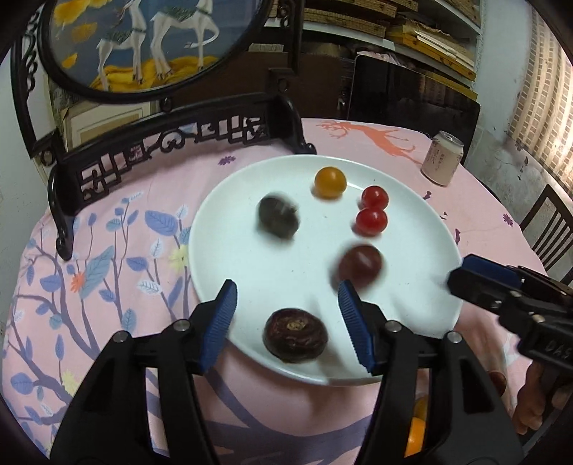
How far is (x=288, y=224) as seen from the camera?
188 mm

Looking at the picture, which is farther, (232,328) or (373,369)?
(232,328)

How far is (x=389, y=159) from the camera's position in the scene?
365 mm

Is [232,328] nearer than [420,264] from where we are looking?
Yes

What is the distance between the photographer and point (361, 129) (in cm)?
45.3

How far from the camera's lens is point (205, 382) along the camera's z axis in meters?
0.116

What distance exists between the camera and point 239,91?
2.760ft

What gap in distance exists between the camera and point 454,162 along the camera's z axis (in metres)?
0.291

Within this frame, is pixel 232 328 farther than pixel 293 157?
No

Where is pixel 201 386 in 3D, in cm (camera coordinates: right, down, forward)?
(-5.9, 11.0, 11.3)

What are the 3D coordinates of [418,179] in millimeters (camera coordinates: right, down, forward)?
(230, -83, 331)

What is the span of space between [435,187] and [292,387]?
0.373m

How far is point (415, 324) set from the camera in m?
0.148

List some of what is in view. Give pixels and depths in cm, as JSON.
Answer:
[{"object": "pink desk", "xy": [143, 250], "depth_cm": 18.3}, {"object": "yellow tomato", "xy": [330, 182], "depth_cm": 23.8}, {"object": "blurry purple fruit", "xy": [360, 265], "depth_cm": 15.2}, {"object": "dark fruit", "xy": [295, 334], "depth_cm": 11.8}, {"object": "white plate", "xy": [251, 272], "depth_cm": 18.0}]

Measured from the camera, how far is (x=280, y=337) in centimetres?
11.6

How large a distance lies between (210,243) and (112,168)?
0.195m

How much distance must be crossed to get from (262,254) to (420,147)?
481mm

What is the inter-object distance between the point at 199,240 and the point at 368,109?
1041 millimetres
